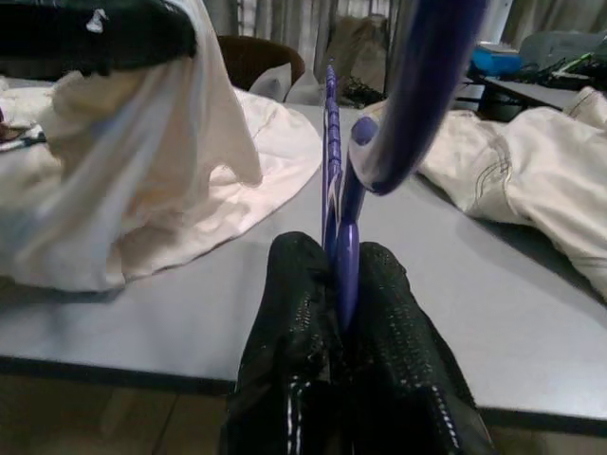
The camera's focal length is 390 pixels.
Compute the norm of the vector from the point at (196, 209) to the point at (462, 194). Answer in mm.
279
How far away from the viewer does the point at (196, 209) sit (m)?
0.336
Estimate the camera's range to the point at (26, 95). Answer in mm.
524
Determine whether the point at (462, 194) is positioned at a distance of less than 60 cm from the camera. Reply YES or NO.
YES
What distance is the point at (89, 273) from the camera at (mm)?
226
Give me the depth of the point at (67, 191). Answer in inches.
7.6
